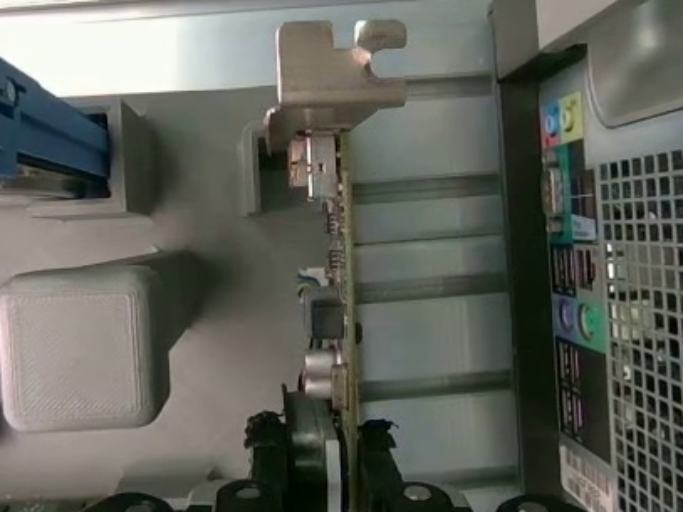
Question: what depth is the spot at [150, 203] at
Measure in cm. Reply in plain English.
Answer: Measured from the camera, the spot at [150, 203] is 24.6cm away.

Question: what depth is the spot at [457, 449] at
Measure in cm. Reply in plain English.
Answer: Measured from the camera, the spot at [457, 449] is 27.4cm away.

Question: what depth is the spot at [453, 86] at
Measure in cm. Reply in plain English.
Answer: Measured from the camera, the spot at [453, 86] is 26.7cm away.

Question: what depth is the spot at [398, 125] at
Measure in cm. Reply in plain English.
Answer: Measured from the camera, the spot at [398, 125] is 26.5cm away.

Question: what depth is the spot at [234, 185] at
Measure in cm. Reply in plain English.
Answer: Measured from the camera, the spot at [234, 185] is 25.6cm away.

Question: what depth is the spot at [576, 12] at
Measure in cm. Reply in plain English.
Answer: Measured from the camera, the spot at [576, 12] is 19.0cm away.

